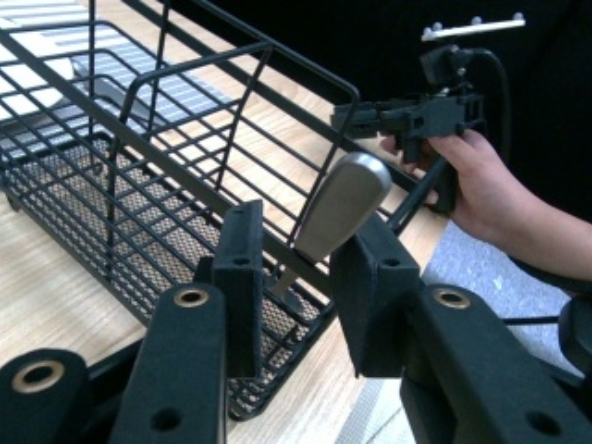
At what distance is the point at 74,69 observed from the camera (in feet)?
1.20

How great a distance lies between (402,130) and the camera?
346 millimetres

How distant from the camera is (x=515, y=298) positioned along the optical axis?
1283 mm

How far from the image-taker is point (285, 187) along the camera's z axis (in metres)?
0.36

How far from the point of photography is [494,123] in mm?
1131

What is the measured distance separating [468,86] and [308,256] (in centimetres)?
33.0

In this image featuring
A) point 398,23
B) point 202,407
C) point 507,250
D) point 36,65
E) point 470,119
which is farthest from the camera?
point 398,23

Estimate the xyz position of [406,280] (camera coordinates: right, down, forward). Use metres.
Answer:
(0.020, 0.011, 0.077)

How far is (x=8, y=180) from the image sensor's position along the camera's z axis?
21.9 cm

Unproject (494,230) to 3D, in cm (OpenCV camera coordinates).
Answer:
(17.9, 0.7, 37.9)

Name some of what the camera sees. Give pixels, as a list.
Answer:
- steel utensil handle (343, 204)

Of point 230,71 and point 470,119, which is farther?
point 470,119

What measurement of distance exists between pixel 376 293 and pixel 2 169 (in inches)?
9.22

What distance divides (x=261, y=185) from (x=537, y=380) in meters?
0.31

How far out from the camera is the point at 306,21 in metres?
1.26

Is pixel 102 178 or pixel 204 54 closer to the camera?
pixel 204 54

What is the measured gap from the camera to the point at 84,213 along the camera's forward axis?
0.842ft

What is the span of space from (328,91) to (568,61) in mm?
623
